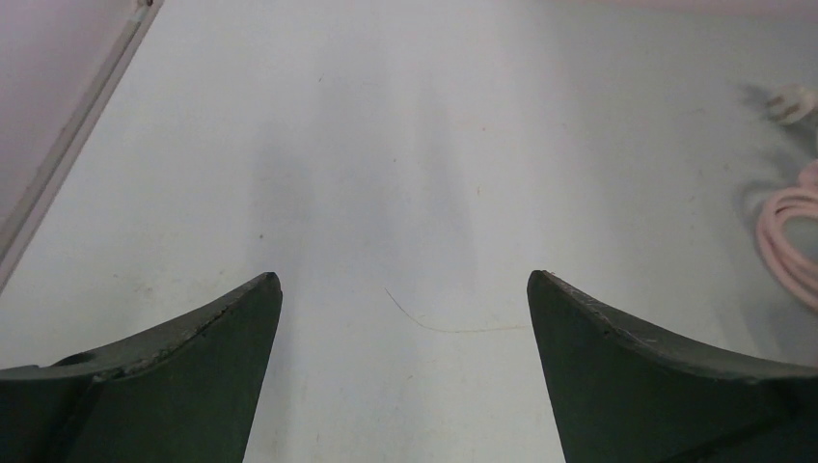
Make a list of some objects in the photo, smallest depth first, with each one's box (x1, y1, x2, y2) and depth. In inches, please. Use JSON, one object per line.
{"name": "pink cable", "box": [756, 160, 818, 312], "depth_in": 12.0}
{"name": "white power plug", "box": [767, 84, 818, 125], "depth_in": 15.5}

